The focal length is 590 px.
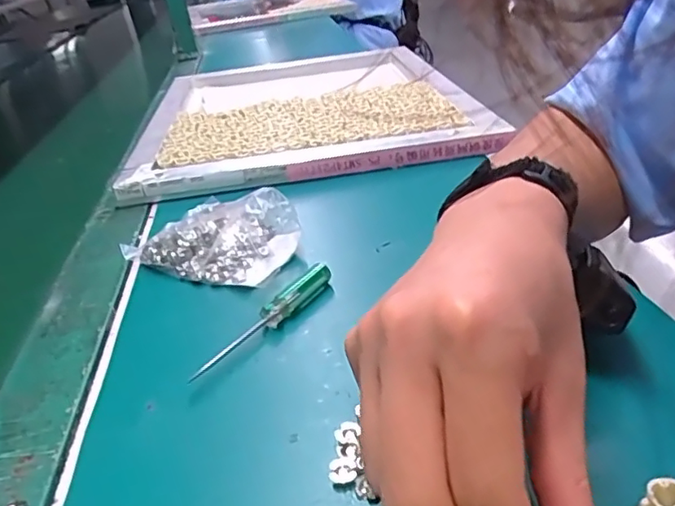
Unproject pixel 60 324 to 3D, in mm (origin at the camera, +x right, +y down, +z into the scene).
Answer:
(-174, 45, 372)

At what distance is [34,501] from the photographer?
0.252 m

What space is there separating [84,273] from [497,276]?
33.0cm

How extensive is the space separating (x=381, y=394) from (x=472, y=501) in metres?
0.041

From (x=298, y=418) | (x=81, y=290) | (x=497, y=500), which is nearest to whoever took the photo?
(x=497, y=500)

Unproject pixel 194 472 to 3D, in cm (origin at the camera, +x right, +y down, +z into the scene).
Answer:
(-6.4, 9.7, 26.3)

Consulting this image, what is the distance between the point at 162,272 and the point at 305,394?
167mm

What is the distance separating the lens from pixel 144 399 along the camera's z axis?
0.303 m

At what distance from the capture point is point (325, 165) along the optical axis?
1.734 feet

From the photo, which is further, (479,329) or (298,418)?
(298,418)

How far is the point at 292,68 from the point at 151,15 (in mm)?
1895

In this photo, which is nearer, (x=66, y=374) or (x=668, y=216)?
(x=66, y=374)

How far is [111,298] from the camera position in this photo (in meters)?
0.391

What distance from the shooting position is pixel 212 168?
0.527 metres

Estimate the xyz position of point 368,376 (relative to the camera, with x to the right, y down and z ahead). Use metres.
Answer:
(0.011, 0.042, 0.202)

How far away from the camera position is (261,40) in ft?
4.356

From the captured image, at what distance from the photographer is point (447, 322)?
179mm

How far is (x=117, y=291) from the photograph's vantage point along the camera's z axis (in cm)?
40.0

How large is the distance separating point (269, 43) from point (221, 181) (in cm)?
92.5

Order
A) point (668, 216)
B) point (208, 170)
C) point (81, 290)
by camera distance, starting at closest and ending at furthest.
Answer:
point (668, 216)
point (81, 290)
point (208, 170)

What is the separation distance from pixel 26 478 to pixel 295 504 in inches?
4.85

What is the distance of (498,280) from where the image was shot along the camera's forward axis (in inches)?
7.39

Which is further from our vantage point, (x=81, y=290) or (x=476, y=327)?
(x=81, y=290)
